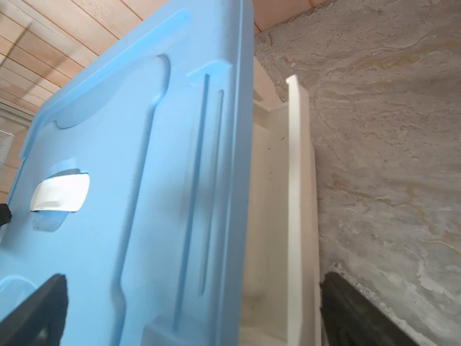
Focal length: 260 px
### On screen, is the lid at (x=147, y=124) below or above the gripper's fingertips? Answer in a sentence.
The lid at (x=147, y=124) appears above the gripper's fingertips in the image.

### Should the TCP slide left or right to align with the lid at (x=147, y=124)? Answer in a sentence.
From the hand's current position, the lid at (x=147, y=124) is to the left.

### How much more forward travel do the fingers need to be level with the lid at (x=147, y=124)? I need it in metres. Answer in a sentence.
The forward offset of the lid at (x=147, y=124) from the gripper's fingertips along the tool axis is 0.072 metres.

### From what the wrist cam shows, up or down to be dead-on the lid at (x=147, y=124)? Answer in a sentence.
Judging by the wrist camera, the tool tip reaches alignment with the lid at (x=147, y=124) by moving up.

